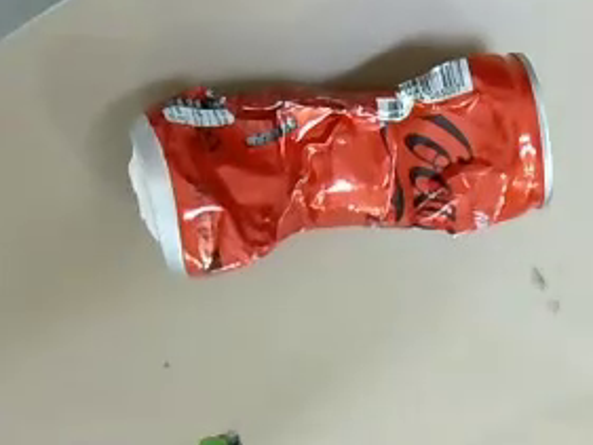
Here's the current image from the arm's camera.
The depth of the point at (486, 125) is 22 cm.
Between the point at (302, 332) and the crushed red can seen at (340, 163), the one that comes first in depth is the crushed red can seen at (340, 163).
The Euclidean distance from the point at (302, 332) to the crushed red can seen at (340, 163) measures 9 cm.
The camera sees the point at (60, 142) at a depth of 25 cm.
In terms of distance to the camera, between the point at (399, 418) and the point at (199, 102) the larger belongs to the point at (399, 418).
From the lens, the point at (326, 165) is about 22 cm away.
